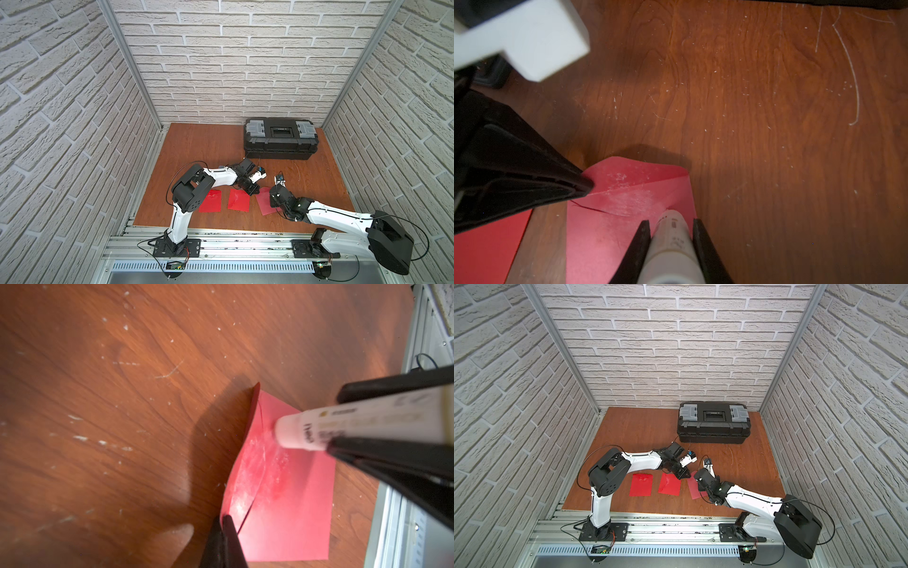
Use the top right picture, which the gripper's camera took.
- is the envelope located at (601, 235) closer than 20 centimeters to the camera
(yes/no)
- yes
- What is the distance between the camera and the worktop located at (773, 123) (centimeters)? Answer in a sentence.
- The worktop located at (773, 123) appears at a camera distance of 15.7 centimeters.
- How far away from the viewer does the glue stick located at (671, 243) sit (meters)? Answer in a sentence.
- Seen from the camera, the glue stick located at (671, 243) lies at a depth of 0.063 meters.
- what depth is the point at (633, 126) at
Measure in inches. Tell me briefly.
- The depth of the point at (633, 126) is 6.2 inches.
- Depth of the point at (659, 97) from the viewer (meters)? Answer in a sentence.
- Looking through the camera, the point at (659, 97) is about 0.167 meters away.
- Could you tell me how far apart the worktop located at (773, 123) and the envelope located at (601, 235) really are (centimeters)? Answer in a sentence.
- The worktop located at (773, 123) and the envelope located at (601, 235) are 18.0 centimeters apart.
